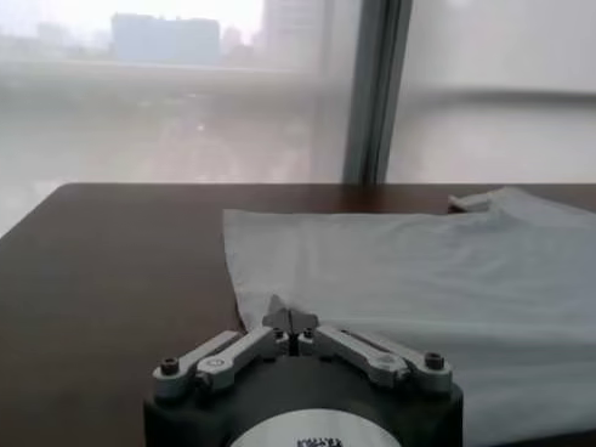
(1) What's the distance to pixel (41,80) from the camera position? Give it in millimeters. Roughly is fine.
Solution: 639 mm.
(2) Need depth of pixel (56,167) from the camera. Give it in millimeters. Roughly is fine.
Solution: 697 mm.
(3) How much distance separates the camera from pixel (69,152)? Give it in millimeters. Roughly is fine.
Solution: 694 mm.
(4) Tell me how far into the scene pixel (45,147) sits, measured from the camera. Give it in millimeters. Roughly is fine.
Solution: 680 mm.
